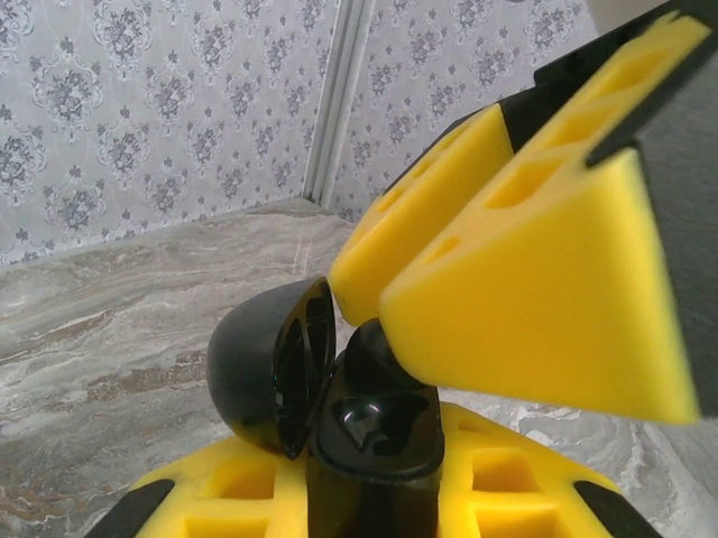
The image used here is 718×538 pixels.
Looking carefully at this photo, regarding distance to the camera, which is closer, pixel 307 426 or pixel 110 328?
pixel 307 426

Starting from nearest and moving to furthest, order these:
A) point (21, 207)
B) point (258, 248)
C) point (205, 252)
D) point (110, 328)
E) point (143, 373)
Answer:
1. point (143, 373)
2. point (110, 328)
3. point (21, 207)
4. point (205, 252)
5. point (258, 248)

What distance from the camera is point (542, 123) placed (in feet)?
0.367

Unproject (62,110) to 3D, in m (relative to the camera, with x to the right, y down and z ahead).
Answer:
(-0.312, -0.165, 0.450)

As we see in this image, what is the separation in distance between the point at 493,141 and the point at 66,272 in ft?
1.620

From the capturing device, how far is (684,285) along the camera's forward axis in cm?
4.8

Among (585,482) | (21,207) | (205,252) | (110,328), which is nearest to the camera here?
(585,482)

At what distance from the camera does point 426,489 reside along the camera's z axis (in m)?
0.058

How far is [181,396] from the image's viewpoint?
36.3 centimetres

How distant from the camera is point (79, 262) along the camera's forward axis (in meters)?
0.480

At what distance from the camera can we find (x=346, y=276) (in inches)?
3.93

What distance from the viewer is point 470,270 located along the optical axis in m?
0.058

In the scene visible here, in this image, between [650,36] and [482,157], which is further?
[482,157]

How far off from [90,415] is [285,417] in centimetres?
33.8

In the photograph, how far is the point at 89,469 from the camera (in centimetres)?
29.3

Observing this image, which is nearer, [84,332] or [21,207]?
[84,332]

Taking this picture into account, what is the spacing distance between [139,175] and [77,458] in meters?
0.367

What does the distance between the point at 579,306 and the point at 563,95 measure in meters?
0.082

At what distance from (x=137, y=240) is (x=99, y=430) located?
0.291 metres

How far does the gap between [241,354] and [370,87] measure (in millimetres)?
763

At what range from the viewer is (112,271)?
0.481 meters

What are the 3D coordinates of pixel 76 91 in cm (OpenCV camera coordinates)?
(-29.9, -18.6, 45.3)

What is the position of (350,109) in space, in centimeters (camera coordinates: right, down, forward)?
(-2.5, -28.7, 78.6)
